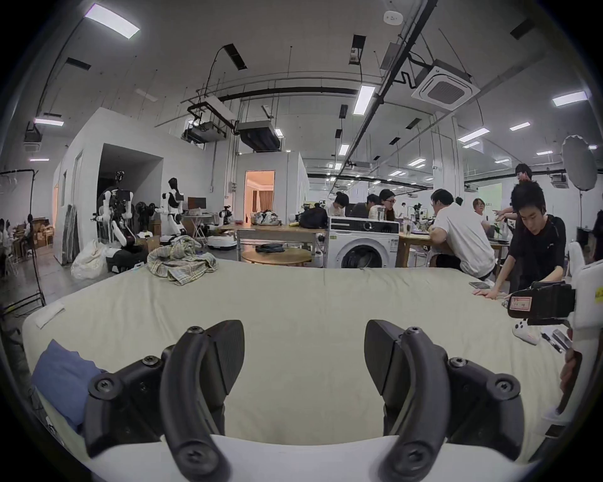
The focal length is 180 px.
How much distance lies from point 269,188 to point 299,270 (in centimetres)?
612.4

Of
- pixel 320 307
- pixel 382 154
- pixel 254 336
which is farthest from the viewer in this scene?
pixel 382 154

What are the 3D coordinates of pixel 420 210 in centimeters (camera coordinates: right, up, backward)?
(438.8, 116.4, -567.0)

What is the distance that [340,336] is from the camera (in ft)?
1.316

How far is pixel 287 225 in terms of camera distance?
5.693 ft

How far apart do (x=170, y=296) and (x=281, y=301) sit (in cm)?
39.7

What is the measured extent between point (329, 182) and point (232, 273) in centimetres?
797.6

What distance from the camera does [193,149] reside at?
4619 millimetres

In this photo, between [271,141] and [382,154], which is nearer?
[271,141]

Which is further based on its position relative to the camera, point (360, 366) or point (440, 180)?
point (440, 180)

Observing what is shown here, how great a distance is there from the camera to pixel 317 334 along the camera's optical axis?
40.7 centimetres

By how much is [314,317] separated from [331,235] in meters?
0.937

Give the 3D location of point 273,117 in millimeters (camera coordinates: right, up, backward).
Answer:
(-1200, 5155, -6215)

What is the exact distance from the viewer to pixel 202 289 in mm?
599

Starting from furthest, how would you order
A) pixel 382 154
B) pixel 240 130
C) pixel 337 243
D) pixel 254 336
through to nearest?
pixel 382 154
pixel 240 130
pixel 337 243
pixel 254 336

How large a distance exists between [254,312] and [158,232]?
4.824m

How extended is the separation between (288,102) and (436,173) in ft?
20.114

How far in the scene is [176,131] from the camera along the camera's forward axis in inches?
166.70

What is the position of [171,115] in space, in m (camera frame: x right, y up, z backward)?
(-4.639, 4.515, -4.160)

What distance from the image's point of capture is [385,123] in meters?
6.140

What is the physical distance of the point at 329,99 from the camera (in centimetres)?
512.8

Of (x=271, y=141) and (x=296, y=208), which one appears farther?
(x=296, y=208)

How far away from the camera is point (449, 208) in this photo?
3.861ft
